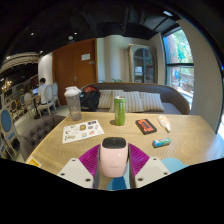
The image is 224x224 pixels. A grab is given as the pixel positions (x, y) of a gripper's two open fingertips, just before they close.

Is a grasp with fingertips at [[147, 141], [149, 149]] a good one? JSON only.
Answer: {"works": false, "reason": "misses"}

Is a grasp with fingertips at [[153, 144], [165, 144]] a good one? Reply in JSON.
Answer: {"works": false, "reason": "too_narrow"}

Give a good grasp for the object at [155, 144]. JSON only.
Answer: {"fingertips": [[152, 139], [157, 151]]}

